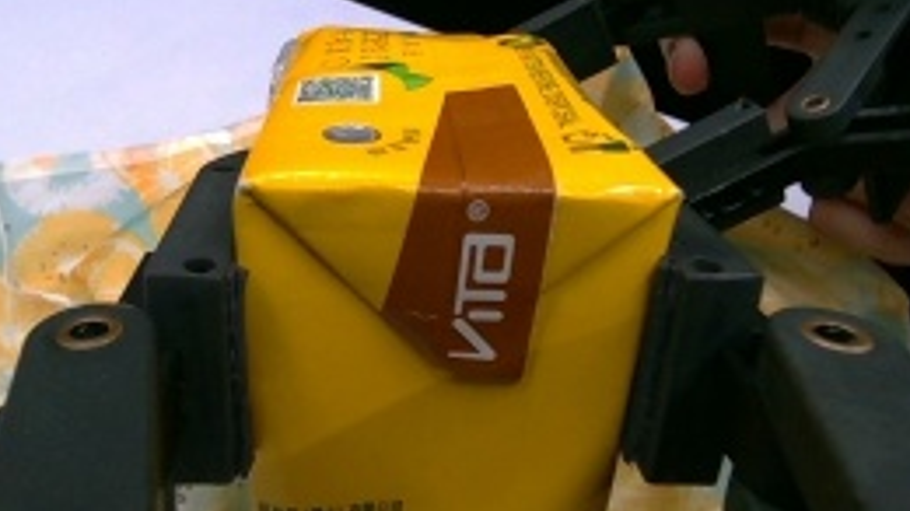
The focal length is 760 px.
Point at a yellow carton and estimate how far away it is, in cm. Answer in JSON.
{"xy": [456, 211], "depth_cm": 7.3}
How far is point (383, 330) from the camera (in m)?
0.08
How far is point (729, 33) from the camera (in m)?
0.21
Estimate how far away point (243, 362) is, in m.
0.08
